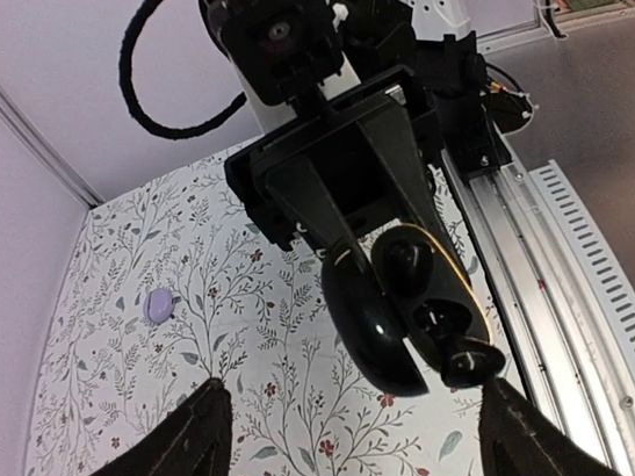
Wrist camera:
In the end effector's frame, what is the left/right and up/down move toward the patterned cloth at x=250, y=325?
left by 0.120 metres / down by 0.227 metres
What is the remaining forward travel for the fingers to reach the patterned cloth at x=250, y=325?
0.261 metres
